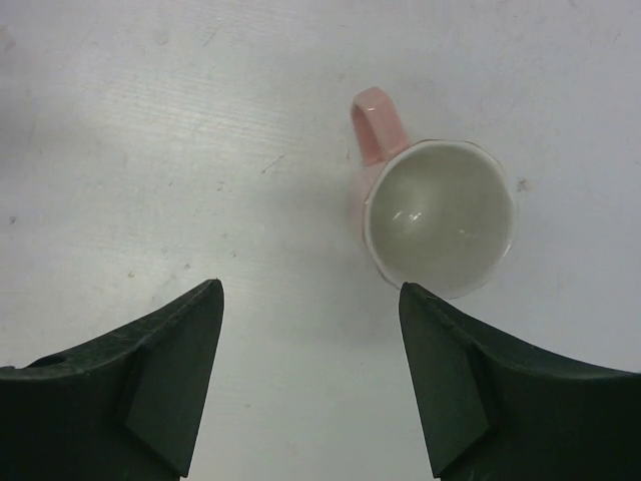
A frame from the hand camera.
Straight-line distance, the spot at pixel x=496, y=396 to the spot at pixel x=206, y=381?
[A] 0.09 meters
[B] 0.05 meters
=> A
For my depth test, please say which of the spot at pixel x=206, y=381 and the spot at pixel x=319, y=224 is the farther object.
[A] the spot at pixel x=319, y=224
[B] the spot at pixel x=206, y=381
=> A
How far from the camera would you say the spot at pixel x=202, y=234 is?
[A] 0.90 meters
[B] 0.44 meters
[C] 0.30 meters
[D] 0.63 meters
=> C
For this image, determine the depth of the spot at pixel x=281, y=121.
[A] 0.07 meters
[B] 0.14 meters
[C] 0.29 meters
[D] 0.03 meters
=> C
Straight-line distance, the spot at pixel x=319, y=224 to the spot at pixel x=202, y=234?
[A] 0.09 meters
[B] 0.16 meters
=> A
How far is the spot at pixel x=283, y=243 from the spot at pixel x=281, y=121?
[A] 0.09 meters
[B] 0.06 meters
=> A
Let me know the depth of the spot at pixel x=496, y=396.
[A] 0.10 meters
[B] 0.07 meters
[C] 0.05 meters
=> B
